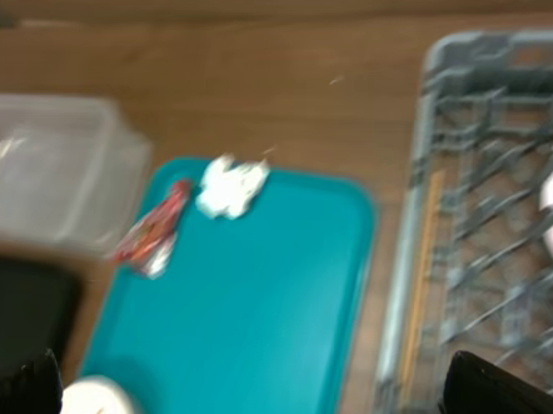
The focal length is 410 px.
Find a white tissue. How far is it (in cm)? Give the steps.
Location: (230, 185)
Opposite edges: (202, 180), (255, 194)
Apparent size = sqrt((255 - 202)**2 + (194 - 180)**2) = 55 px
Actual size ~ 7.0 cm
Depth = focal length * actual size / apparent size = 410 * 7.0 / 55 = 52.2 cm
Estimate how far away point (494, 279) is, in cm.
38.5
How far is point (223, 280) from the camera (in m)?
0.488
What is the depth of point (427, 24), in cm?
51.2
